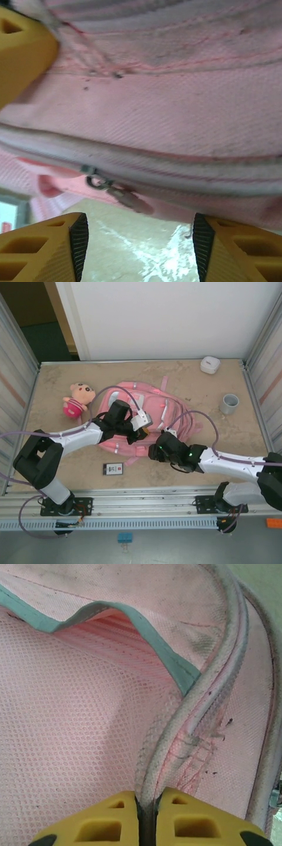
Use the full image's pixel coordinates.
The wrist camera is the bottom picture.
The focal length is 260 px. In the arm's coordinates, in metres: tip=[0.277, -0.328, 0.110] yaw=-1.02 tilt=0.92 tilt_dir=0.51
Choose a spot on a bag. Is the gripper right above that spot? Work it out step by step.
Bag: at (32, 714)
Where the gripper would land: (145, 801)
Offset right in the picture ≈ -0.055 m
Offset up in the picture ≈ 0.043 m
Picture right, in the arm's axes = (cos(yaw), sin(yaw)) = (cos(-1.02), sin(-1.02)) = (0.523, -0.852)
Picture up, in the arm's axes = (-sin(yaw), cos(yaw)) = (0.852, 0.523)
Move = offset right × picture right + offset up × picture up = -0.055 × (0.523, -0.852) + 0.043 × (0.852, 0.523) = (0.008, 0.069) m
New position = tip + move = (0.277, -0.328) + (0.008, 0.069) = (0.285, -0.259) m
Distance to move = √(0.008² + 0.069²) = 0.069 m
Lined up (within 0.02 m)? 0.069 ≥ 0.02, so no
